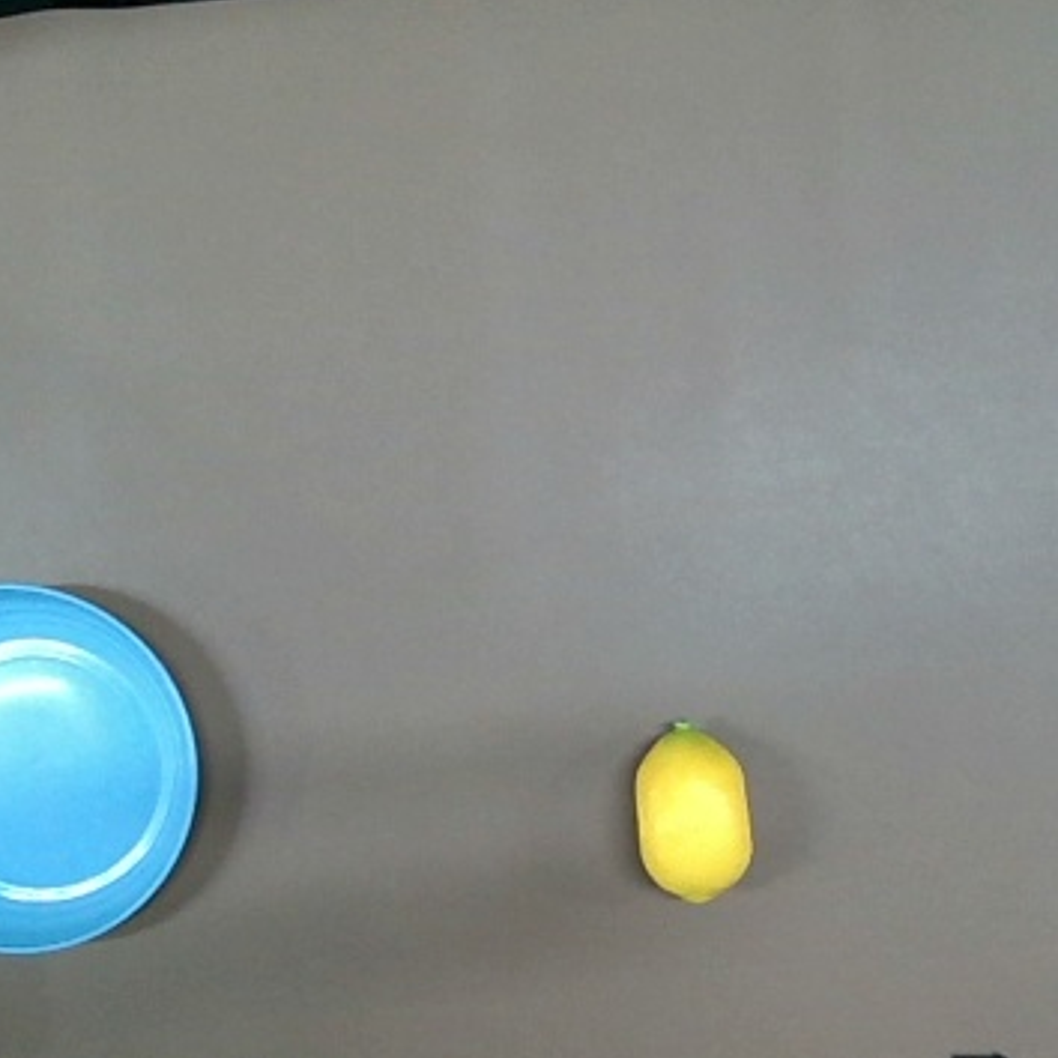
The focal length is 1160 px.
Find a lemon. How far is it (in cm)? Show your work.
Position in the image: (694, 814)
Edge pixels: (687, 721), (699, 900)
Size in the image = √((699 − 687)² + (900 − 721)²) = 179 px
Physical size ≈ 9.1 cm
Distance = focal length × physical size ÷ size in the image = 1160 × 9.1 ÷ 179 = 59.0 cm
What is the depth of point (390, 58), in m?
0.612
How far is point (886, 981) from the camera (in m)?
0.633
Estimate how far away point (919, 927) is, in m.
0.632
